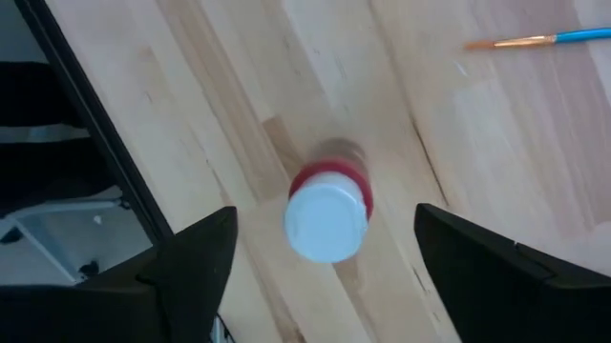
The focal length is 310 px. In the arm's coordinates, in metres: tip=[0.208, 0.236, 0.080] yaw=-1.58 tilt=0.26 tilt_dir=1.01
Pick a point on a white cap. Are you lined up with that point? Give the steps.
White cap: pixel (327, 211)
Spot straight below the gripper: (333, 220)
Offset right in the picture ≈ -0.001 m
Offset up in the picture ≈ 0.007 m
Picture right, in the arm's axes = (cos(yaw), sin(yaw)) = (cos(-1.58), sin(-1.58)) = (-0.009, -1.000)
Picture up, in the arm's axes = (-sin(yaw), cos(yaw)) = (1.000, -0.009)
Move = offset right · picture right + offset up · picture up = -0.001 · (-0.009, -1.000) + 0.007 · (1.000, -0.009) = (0.007, 0.001) m
Goal = tip + move = (0.208, 0.236) + (0.007, 0.001) = (0.215, 0.237) m
Length of the move = √(0.007² + 0.001²) = 0.007 m
Lined up (within 0.02 m)? 0.007 < 0.02, so yes
